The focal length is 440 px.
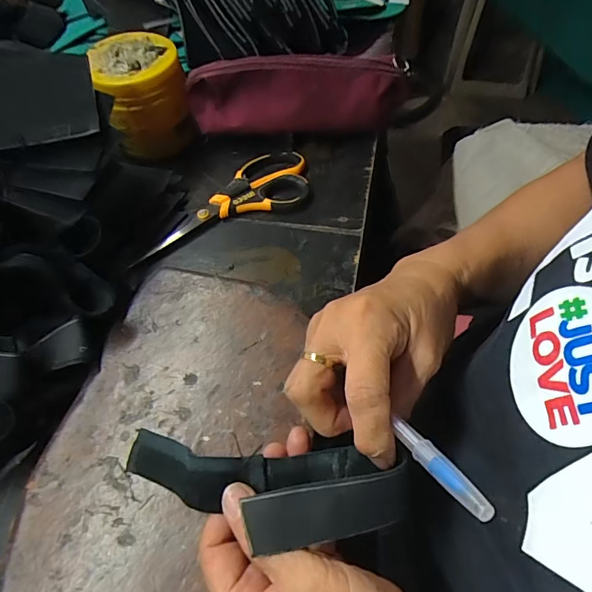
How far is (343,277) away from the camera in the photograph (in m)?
0.39

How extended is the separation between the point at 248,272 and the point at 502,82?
170.7cm

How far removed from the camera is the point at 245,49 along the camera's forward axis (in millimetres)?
487

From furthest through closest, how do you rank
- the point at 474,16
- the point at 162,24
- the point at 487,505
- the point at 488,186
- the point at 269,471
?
the point at 474,16
the point at 488,186
the point at 162,24
the point at 269,471
the point at 487,505

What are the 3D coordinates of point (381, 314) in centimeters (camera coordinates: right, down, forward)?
(4.3, 1.0, 22.3)

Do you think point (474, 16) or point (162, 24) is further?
point (474, 16)

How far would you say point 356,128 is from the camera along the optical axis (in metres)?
0.48

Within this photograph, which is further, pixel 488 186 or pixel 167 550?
pixel 488 186

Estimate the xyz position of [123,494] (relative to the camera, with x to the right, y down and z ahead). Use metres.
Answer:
(-0.109, 0.125, 0.276)

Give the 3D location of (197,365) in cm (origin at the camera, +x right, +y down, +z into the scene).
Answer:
(-7.3, 5.1, 32.4)

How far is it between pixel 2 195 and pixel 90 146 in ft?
0.25

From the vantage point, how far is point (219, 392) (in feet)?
1.02

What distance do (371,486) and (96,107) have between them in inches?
13.99

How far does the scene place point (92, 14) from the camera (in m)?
0.61

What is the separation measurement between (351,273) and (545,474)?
9.02 inches

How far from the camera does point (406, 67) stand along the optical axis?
0.45m

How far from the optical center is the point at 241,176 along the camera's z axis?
1.494 ft

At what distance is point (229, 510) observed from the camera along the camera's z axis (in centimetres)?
21.9

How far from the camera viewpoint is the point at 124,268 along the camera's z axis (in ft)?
1.32

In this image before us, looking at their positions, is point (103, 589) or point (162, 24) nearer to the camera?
point (103, 589)

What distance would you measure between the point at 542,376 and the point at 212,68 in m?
0.39

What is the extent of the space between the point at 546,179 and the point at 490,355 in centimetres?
17.8

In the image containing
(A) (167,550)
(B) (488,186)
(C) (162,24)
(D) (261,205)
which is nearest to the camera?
(A) (167,550)
